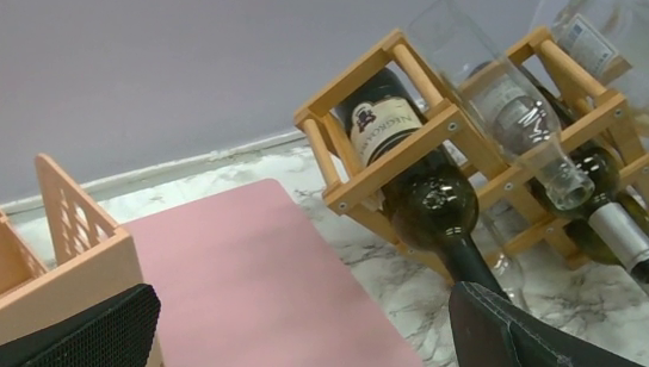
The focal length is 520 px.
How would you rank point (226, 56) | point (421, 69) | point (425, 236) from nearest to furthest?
point (425, 236)
point (421, 69)
point (226, 56)

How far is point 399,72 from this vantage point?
538mm

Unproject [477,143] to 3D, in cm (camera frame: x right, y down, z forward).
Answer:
(12.3, -3.1, 41.6)

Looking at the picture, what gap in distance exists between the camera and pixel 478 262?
0.375 m

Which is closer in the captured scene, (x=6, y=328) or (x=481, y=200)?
(x=6, y=328)

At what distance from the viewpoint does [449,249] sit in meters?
0.388

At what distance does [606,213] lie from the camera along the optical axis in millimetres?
435

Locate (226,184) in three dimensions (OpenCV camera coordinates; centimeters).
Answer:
(-12.3, 0.2, 64.8)

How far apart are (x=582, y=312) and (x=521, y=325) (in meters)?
0.519

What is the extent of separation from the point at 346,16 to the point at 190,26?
204mm

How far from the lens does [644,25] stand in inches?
19.30

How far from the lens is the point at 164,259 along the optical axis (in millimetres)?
549

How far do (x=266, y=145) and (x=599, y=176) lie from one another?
0.416 meters

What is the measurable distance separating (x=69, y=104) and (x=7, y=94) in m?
0.059

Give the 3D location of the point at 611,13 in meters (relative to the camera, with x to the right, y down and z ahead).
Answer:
(0.277, -0.163, 0.509)

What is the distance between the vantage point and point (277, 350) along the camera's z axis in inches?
18.83

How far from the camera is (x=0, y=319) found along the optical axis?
0.187 meters

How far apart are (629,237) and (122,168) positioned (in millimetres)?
557

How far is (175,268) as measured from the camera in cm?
54.2

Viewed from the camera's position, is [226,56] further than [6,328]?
Yes

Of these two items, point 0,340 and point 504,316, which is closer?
point 504,316

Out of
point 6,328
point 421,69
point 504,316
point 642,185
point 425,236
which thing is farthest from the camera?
point 642,185

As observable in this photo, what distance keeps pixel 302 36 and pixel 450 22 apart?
212 mm
